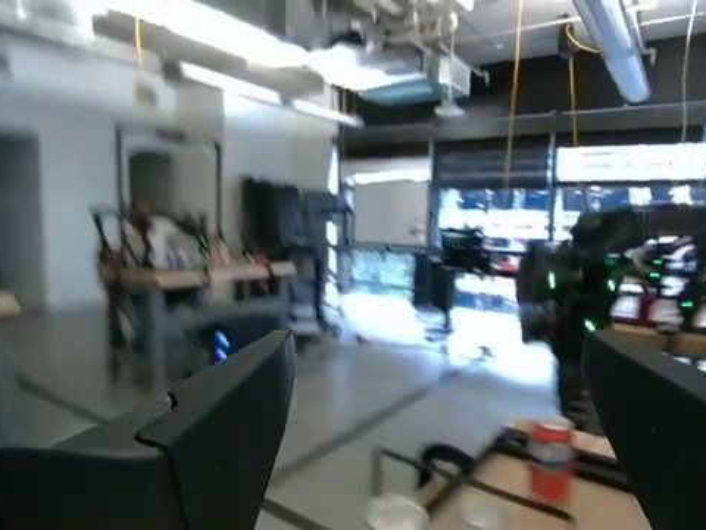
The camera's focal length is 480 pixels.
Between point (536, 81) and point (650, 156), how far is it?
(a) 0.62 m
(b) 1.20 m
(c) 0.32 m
b
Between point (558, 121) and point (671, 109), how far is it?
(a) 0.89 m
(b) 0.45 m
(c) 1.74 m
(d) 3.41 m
a
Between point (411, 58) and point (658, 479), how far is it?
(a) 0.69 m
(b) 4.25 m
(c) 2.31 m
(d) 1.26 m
b
